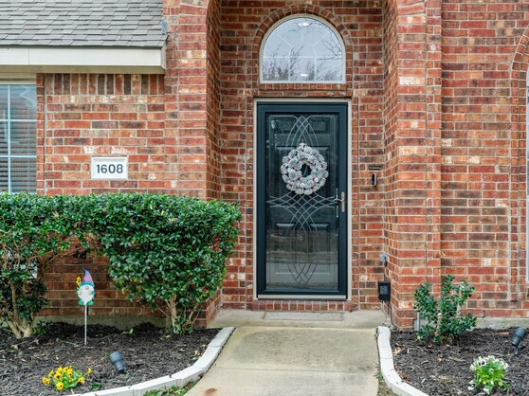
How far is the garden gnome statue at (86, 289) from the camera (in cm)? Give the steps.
Endpoints: (86, 269), (86, 306)
Actual size ≈ 34.5 cm
Size in pixels = 306 - 269 = 37 px
Focal length ≈ 490 px
Distance from the camera = focal length · actual size / size in pixels = 490 · 34.5 / 37 = 456.9 cm
